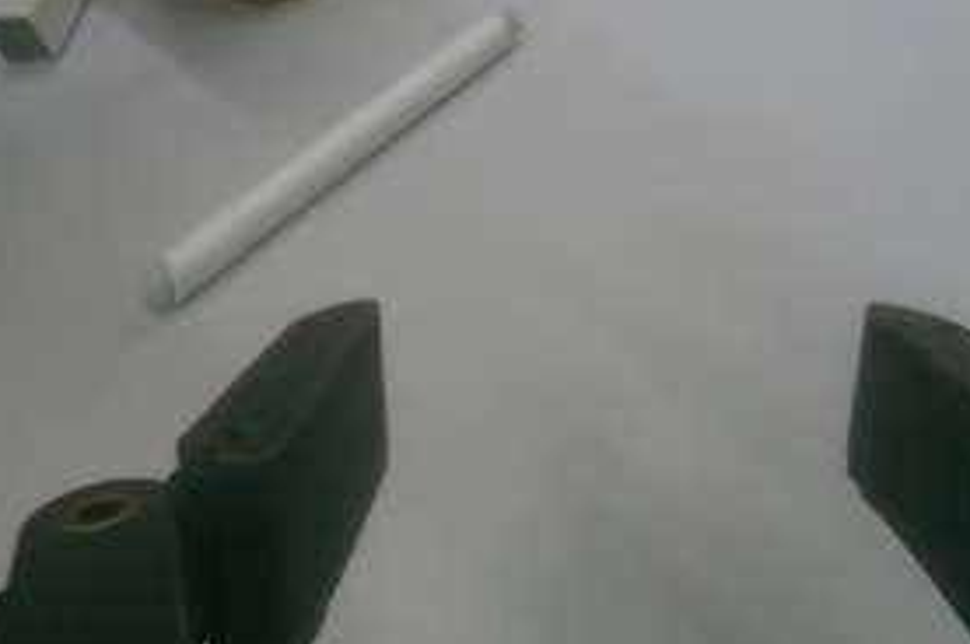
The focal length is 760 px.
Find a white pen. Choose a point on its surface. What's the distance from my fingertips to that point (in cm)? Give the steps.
Where the fingertips would meet: at (612, 341), depth ≈ 11.2 cm
White pen: at (302, 180), depth ≈ 21.7 cm
Forward = object depth − fingertip depth = 21.7 − 11.2 = 10.5 cm
Right of the fingertips ≈ -8.0 cm
Down from the fingertips ≈ -4.0 cm
Distance = √(forward² + right² + down²) = √(10.5² + (-8.0)² + (-4.0)²) = 13.8 cm
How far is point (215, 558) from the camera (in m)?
0.067
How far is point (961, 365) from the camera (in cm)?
8.0
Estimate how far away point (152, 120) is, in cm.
25.1
